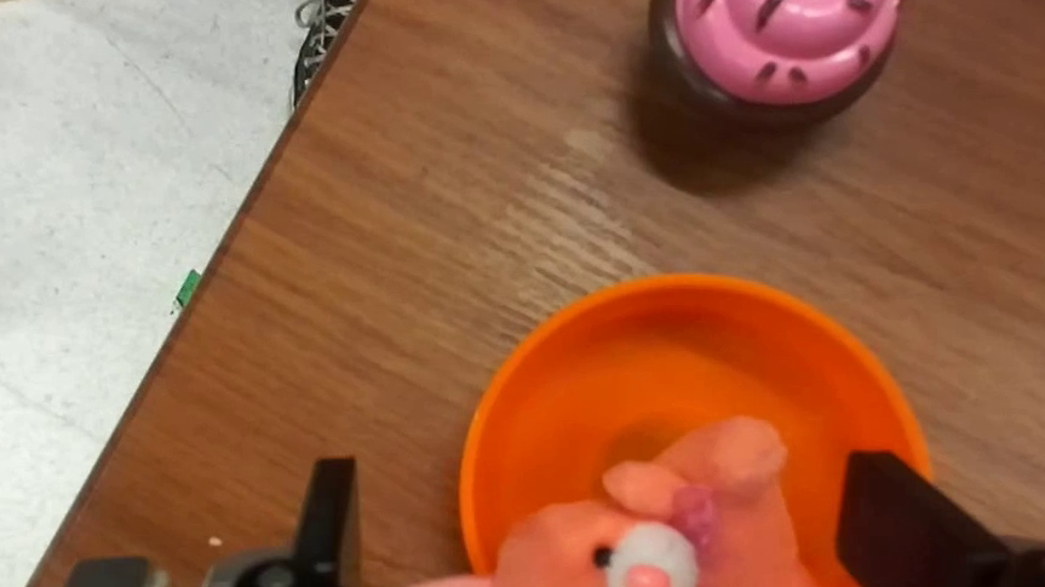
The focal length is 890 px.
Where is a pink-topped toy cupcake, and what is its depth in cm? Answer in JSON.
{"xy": [774, 23], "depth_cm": 16.8}
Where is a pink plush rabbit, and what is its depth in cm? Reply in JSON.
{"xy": [639, 570], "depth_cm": 15.3}
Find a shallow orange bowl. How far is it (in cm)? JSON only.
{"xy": [671, 352], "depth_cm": 19.8}
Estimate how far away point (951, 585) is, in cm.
12.8
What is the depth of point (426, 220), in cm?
21.5
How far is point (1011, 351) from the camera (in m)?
0.20
